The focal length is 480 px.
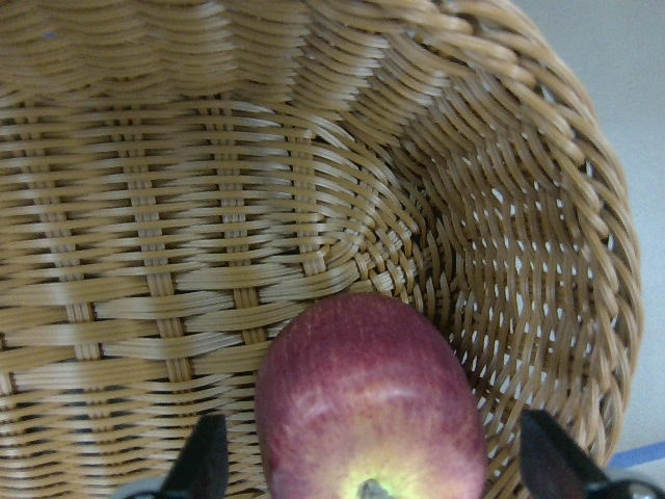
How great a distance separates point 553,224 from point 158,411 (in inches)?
6.54

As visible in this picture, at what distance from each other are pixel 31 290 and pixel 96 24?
0.101 meters

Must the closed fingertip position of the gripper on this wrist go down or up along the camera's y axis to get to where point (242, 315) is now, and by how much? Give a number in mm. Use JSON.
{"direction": "up", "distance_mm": 31}

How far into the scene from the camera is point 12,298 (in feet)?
0.589

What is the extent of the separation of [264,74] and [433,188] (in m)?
0.079

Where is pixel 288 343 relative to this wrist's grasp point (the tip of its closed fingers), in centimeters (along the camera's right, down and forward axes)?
(-2.7, -2.6, 0.2)

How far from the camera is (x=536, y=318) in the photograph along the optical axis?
0.589 feet

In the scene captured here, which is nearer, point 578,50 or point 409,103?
point 409,103

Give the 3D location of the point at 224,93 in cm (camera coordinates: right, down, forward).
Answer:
(-4.0, -5.7, 17.6)

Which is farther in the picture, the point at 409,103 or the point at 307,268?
the point at 307,268

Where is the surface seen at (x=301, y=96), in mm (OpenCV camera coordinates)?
(-12, -56, 175)

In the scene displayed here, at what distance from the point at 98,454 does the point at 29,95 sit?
141 mm

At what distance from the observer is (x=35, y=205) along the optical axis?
0.569 feet

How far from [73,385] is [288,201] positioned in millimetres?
110

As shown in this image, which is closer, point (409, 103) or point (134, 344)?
point (409, 103)

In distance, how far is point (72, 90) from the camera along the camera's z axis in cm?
16.6

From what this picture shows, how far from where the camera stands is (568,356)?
0.169 metres

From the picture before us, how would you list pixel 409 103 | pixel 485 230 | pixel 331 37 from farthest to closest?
1. pixel 485 230
2. pixel 409 103
3. pixel 331 37

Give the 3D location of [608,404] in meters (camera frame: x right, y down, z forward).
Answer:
(0.092, 0.052, 0.162)

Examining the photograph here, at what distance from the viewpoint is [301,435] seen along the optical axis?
0.458 feet

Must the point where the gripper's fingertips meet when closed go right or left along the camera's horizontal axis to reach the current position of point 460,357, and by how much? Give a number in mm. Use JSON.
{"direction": "right", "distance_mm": 43}

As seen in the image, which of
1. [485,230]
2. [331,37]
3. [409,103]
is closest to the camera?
[331,37]

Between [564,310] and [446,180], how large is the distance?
0.208 ft

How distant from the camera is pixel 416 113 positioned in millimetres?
166

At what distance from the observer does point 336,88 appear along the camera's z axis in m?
0.167

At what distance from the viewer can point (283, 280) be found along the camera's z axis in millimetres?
193

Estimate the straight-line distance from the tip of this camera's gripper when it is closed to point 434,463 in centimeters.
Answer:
2.7
